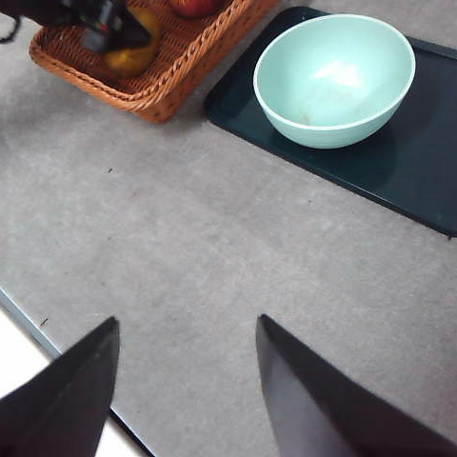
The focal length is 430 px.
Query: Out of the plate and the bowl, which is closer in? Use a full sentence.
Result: When the plate and the bowl are compared by distance to the camera, the closer is the plate.
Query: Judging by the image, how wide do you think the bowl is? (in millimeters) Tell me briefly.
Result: The bowl is approximately 119 mm in width.
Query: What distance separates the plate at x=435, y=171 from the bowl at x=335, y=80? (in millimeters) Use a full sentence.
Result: The bowl lies at a distance from the plate of about 122 mm.
